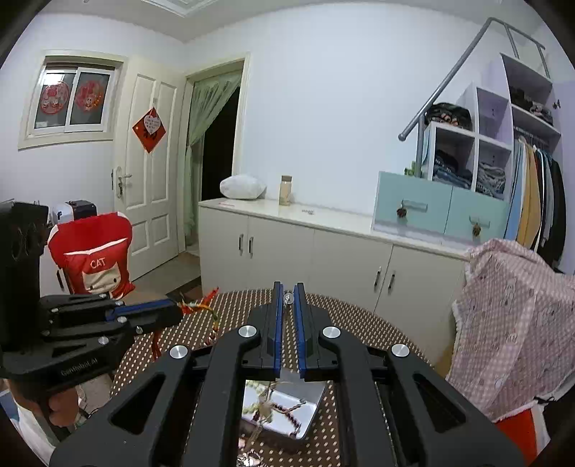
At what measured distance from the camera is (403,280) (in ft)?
2.97

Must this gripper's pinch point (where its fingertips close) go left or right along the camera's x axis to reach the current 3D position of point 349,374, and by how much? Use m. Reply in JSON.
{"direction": "right", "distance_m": 0.018}

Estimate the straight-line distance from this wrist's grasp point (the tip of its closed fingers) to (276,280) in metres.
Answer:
1.08

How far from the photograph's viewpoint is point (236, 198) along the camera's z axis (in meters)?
1.50

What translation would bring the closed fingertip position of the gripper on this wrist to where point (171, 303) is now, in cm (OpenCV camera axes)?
(-8.7, 1.4, 1.6)

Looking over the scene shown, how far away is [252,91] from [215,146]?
0.88 metres

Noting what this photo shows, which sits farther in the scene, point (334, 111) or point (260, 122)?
point (260, 122)

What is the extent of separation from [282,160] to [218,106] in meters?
1.00

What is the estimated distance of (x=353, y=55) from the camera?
3.624 feet

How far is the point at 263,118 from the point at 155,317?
5.455ft

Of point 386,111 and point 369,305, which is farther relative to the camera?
point 386,111

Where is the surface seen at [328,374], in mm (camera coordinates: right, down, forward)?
(15, 51, 68)

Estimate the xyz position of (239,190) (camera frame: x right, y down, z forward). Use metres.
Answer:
(-0.323, -0.303, 1.465)

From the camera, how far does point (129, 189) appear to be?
1475mm

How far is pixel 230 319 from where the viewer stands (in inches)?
16.99

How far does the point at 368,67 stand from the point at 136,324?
165.7cm

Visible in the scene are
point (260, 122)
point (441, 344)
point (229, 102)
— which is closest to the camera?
point (441, 344)

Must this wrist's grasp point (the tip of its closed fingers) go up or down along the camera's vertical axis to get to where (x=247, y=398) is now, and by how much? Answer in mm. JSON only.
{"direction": "down", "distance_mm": 197}

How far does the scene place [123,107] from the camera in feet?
3.75

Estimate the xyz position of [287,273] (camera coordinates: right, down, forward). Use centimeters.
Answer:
(0.2, 20.3, 115.1)

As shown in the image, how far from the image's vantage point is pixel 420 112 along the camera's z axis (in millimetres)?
809

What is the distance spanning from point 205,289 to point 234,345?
1.57 m

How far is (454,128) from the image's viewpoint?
735mm

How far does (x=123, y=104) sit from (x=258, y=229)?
4.847 ft

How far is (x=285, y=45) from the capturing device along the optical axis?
127.0 centimetres

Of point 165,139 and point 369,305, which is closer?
point 369,305

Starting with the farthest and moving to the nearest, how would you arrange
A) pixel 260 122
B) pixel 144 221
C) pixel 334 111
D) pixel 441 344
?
pixel 144 221 > pixel 260 122 > pixel 334 111 > pixel 441 344
